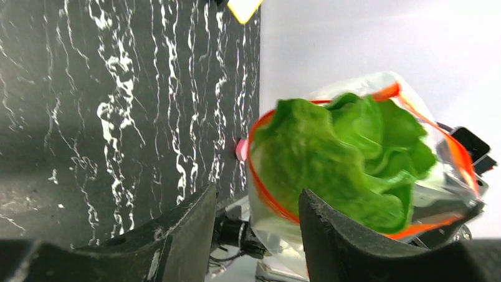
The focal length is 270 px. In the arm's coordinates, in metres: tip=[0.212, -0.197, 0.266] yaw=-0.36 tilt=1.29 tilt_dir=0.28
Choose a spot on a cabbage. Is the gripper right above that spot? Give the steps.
Cabbage: pixel (337, 156)
Where the gripper would land: left of the picture
Offset right in the picture ≈ 0.033 m
Offset up in the picture ≈ 0.011 m
Picture right, in the arm's axes = (cos(yaw), sin(yaw)) = (cos(-0.36), sin(-0.36)) = (0.936, -0.352)
Picture up, in the arm's axes = (-sin(yaw), cos(yaw)) = (0.352, 0.936)
Move = offset right × picture right + offset up × picture up = 0.033 × (0.936, -0.352) + 0.011 × (0.352, 0.936) = (0.035, -0.001) m
Target = tip + move = (0.212, -0.197) + (0.035, -0.001) = (0.247, -0.198) m
Length of the move = √(0.035² + (-0.001)²) = 0.035 m
Lined up (within 0.02 m)? 0.035 ≥ 0.02, so no
